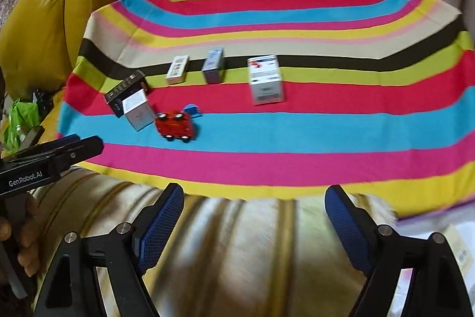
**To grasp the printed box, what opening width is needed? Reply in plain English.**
The breadth of the printed box is about 4 centimetres.

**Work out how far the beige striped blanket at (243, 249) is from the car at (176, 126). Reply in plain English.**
The 3D distance between the beige striped blanket and the car comes to 18 centimetres.

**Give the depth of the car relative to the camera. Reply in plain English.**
The picture puts the car at a depth of 25 centimetres.

